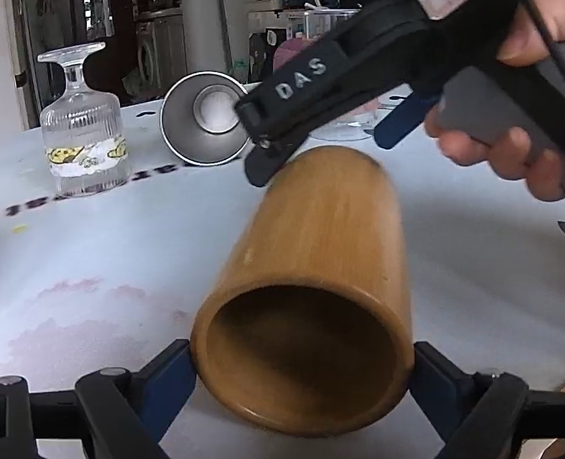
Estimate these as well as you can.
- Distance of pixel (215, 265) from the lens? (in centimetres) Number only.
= 26.6
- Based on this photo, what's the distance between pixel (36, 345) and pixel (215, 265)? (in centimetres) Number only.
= 10.9
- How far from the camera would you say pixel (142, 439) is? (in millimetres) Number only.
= 74
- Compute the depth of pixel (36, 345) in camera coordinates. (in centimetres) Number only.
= 20.7
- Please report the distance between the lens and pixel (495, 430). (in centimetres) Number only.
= 7.2
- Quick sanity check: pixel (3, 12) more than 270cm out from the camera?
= nope
